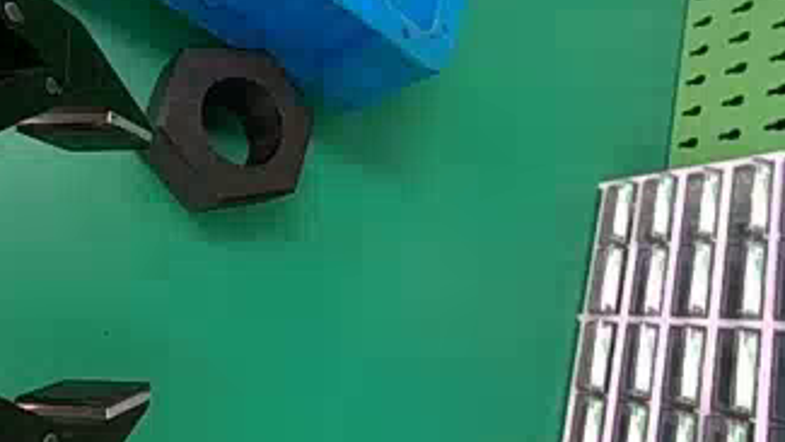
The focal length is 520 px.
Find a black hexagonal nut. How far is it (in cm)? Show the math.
Position in the image: (235, 80)
Opposite edges: (221, 206), (237, 52)
Span in the image = sqrt((237 - 221)**2 + (206 - 52)**2) = 155 px
Actual span ~ 8.7 cm
Distance = focal length * actual span / span in the image = 520 * 8.7 / 155 = 29.2 cm
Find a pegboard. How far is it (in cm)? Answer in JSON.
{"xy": [783, 49], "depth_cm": 65.3}
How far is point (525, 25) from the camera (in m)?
0.54
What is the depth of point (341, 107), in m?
0.37
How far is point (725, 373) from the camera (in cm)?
45.0
